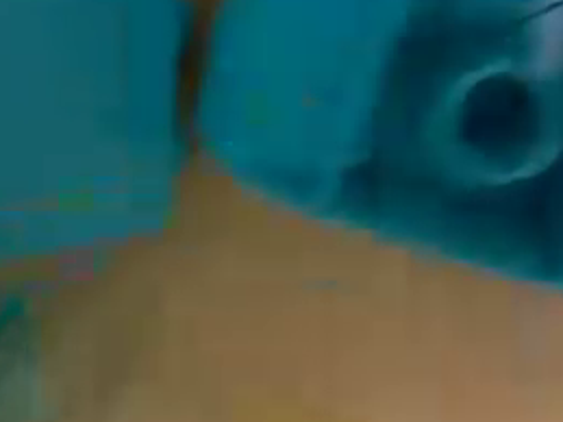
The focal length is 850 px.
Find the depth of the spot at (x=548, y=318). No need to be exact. 0.12 meters
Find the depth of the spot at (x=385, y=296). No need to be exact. 0.12 meters
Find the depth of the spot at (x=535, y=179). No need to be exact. 0.10 meters
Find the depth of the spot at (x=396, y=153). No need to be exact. 0.09 meters
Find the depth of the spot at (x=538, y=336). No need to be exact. 0.12 meters
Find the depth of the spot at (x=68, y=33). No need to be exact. 0.09 meters
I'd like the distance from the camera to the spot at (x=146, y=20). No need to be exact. 0.09 meters
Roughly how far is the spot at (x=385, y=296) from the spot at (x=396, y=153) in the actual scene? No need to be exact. 0.03 meters
